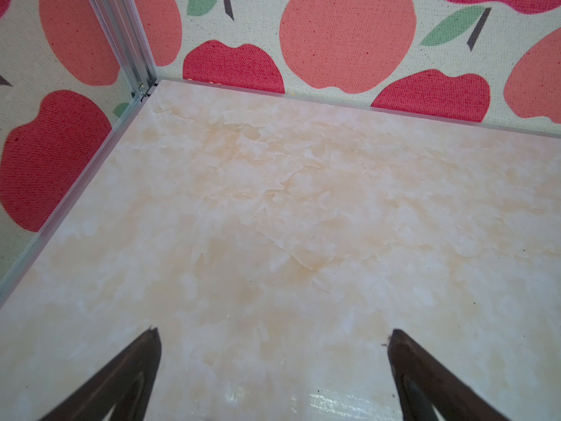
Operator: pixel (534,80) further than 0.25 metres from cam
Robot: Yes
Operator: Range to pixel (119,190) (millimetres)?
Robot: Approx. 272 millimetres
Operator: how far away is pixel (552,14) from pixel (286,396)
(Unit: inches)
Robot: Approx. 19.8 inches
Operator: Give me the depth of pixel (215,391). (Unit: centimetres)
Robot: Approx. 18.6 centimetres
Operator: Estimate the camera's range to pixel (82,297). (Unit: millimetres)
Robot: Approx. 212 millimetres
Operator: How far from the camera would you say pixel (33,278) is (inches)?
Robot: Approx. 8.5 inches
